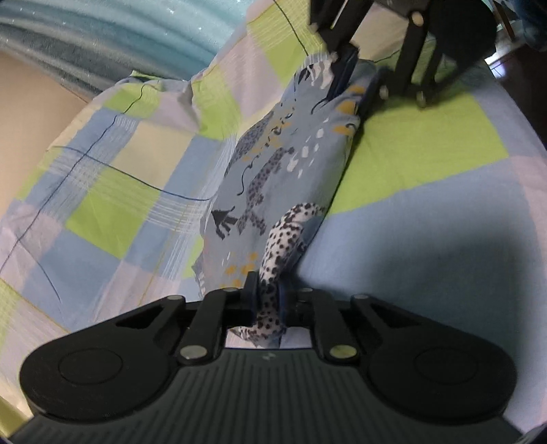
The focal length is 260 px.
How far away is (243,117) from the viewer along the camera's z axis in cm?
52.2

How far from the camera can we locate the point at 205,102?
56.6 cm

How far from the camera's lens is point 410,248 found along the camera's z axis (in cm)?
9.5

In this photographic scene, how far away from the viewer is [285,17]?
1.174 feet

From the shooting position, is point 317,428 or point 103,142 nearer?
point 317,428

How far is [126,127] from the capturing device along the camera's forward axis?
0.516 meters

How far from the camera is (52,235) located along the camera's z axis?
343 millimetres

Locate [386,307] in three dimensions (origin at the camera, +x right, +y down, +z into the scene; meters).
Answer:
(0.043, 0.033, 0.082)

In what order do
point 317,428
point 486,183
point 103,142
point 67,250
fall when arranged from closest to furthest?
point 317,428
point 486,183
point 67,250
point 103,142

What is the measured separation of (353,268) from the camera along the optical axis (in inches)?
4.51

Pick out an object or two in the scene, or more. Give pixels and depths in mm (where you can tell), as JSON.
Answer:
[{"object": "light-blue garment", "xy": [274, 164]}, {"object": "checked bedsheet", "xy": [427, 147], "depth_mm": 109}]

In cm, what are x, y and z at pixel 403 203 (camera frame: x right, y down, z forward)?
(6.3, -0.7, 10.8)

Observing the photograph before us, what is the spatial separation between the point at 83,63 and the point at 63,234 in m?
0.679

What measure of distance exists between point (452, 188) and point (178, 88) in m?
0.704

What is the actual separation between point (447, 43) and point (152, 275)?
1.544 ft

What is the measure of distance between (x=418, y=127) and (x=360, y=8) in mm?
80

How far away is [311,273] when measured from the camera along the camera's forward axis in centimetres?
13.7

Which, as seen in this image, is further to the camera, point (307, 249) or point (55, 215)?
point (55, 215)
